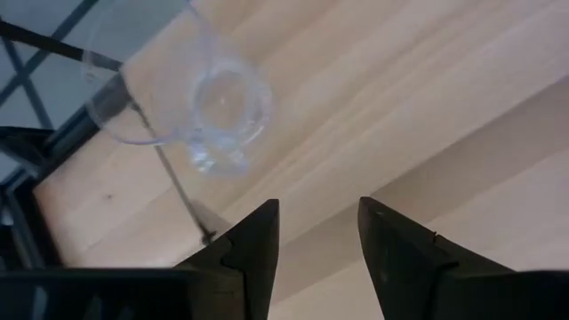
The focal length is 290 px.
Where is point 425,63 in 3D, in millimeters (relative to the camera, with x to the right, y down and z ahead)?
(86, -62, 177)

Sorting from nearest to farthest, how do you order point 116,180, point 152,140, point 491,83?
point 491,83 < point 152,140 < point 116,180

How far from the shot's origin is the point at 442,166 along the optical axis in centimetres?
21.1

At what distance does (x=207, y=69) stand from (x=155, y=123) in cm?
6.1

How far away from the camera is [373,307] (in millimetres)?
223

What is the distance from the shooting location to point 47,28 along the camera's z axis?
1.483 m

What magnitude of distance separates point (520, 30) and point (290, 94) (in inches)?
5.49

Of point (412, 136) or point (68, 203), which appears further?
point (68, 203)

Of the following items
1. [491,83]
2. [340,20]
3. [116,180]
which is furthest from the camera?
[116,180]

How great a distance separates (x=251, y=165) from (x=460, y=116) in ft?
0.452

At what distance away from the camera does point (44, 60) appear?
147.6cm

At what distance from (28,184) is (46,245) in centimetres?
7.1

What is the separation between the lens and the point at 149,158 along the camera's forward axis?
27.8 centimetres

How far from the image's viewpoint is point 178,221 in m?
0.263

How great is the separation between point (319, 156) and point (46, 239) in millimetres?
314

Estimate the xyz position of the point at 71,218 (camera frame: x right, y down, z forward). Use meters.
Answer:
(-0.231, 0.059, 0.306)

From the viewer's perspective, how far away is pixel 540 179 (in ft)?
0.638

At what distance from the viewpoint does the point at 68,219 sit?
307 mm

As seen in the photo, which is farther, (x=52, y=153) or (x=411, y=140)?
(x=52, y=153)

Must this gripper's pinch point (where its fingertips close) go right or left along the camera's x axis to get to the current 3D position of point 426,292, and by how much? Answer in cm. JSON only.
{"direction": "right", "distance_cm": 1.8}

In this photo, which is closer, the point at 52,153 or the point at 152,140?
the point at 152,140

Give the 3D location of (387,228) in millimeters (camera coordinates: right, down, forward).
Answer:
(27, 17, 78)

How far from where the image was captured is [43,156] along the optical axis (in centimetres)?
30.1

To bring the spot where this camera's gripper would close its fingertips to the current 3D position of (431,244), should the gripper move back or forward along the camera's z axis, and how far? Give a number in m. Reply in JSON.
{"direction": "back", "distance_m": 0.042}

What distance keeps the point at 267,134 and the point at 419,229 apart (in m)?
0.141

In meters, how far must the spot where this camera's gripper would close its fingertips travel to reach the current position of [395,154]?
0.095

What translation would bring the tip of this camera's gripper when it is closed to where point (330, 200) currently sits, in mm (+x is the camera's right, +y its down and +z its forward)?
(19, 5, 81)
